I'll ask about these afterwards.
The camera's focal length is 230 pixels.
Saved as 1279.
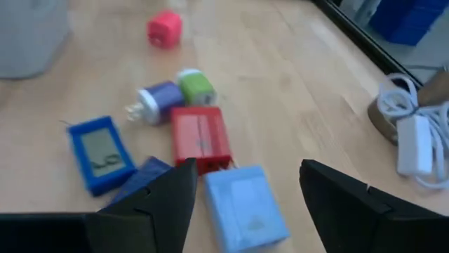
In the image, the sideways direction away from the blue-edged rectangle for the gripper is right.
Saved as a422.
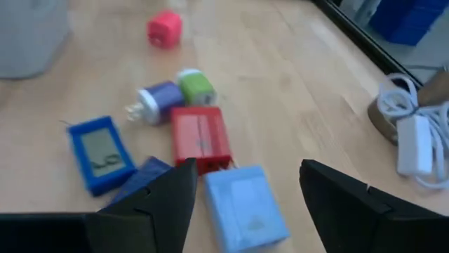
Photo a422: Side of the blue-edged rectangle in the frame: left.
